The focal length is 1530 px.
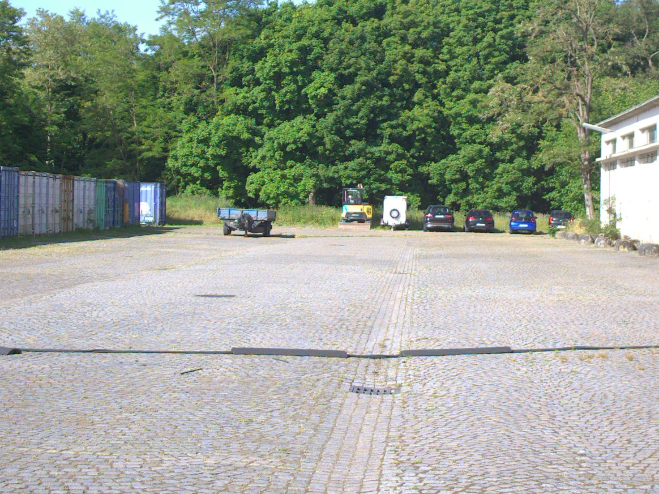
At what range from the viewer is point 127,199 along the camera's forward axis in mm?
76391

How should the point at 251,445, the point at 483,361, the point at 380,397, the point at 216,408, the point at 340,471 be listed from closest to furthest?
the point at 340,471
the point at 251,445
the point at 216,408
the point at 380,397
the point at 483,361

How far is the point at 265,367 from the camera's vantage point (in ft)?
48.6

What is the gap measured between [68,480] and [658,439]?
4.11m

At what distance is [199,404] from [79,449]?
2429 mm

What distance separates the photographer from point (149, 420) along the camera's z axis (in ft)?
36.3

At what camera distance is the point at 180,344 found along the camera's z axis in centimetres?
1680

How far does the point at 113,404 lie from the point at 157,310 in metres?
10.2

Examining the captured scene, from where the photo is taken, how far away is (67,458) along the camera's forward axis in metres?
9.29

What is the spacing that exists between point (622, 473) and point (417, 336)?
9.81 m

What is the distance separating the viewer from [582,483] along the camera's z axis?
8737 mm

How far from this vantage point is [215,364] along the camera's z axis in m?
15.0

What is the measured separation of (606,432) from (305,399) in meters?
2.81

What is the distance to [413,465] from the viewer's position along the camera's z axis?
9.35 m

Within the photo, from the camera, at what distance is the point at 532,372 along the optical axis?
14650mm

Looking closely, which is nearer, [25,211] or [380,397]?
[380,397]

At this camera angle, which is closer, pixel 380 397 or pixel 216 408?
pixel 216 408

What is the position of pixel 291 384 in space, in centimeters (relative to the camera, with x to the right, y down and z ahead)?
(-34, 122, 1372)

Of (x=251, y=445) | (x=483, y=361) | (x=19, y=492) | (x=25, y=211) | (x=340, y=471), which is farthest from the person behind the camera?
(x=25, y=211)

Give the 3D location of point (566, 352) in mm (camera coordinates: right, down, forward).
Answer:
(2511, 1117, 16268)

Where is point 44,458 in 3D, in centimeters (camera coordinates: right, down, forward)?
(-171, 126, 923)

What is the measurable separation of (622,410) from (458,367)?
3574 millimetres

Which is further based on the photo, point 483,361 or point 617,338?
point 617,338
